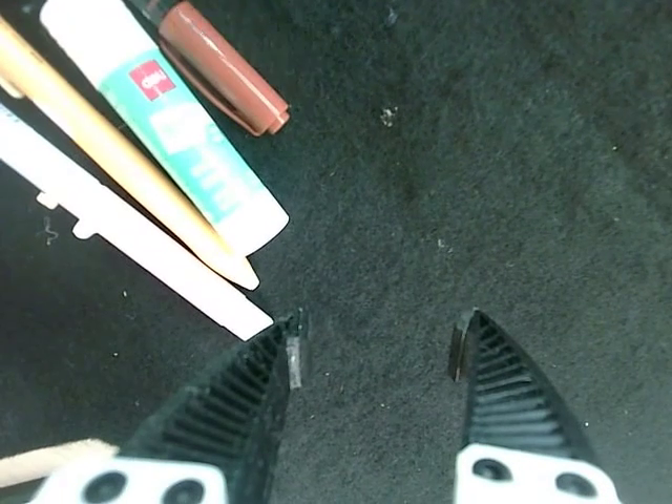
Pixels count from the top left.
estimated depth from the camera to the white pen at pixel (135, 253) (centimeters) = 17.2
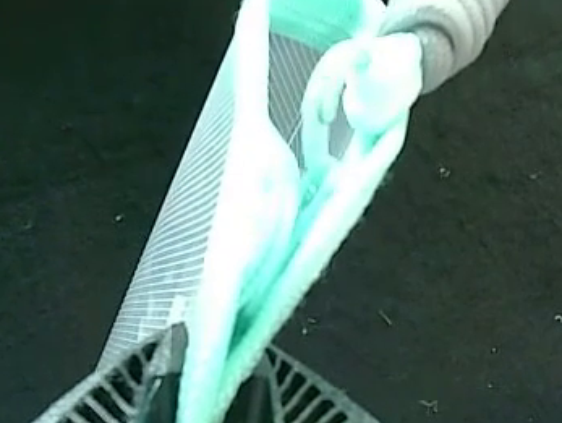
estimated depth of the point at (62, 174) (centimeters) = 37.7
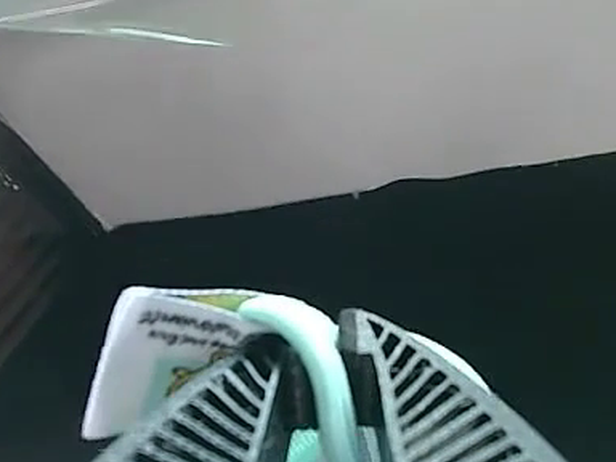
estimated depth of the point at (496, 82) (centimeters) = 46.3
